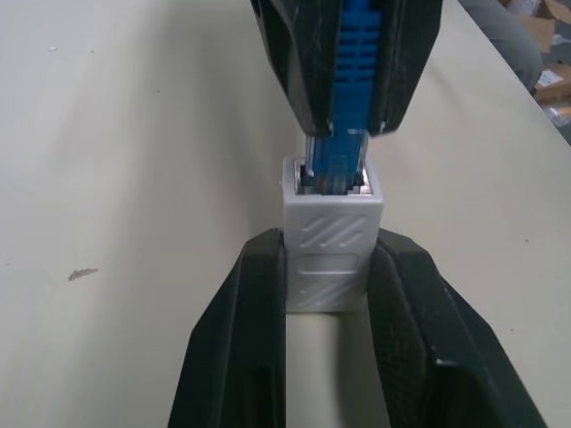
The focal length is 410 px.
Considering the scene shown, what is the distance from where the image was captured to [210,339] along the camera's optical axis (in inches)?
2.53

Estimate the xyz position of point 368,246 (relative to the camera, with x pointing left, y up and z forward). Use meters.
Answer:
(-0.017, -0.007, 0.084)

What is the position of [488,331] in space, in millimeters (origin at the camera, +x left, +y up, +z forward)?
(-32, -18, 63)

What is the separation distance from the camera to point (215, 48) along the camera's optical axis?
0.18 m

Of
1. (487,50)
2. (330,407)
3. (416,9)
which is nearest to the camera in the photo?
(416,9)

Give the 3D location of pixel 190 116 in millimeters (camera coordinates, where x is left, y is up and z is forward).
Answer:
(35, 36, 149)

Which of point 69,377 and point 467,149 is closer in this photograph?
point 69,377

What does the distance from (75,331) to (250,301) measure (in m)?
0.05

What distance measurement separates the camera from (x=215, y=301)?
0.07 metres

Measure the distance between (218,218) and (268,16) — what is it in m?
0.06

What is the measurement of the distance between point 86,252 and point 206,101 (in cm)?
7.6

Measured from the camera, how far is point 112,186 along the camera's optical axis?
123 millimetres

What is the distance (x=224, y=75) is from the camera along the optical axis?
170mm

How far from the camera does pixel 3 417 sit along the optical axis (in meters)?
0.08

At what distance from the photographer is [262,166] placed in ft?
0.44

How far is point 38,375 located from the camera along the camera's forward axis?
0.288 ft

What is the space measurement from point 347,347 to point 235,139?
0.266ft

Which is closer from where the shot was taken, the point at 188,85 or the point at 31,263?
the point at 31,263

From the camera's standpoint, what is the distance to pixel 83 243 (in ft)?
0.36

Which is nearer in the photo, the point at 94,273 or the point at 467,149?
the point at 94,273

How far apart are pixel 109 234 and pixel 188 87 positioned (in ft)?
0.25

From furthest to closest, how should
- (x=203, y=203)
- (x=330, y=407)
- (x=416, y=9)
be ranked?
(x=203, y=203)
(x=330, y=407)
(x=416, y=9)

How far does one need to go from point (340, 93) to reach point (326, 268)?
0.125ft
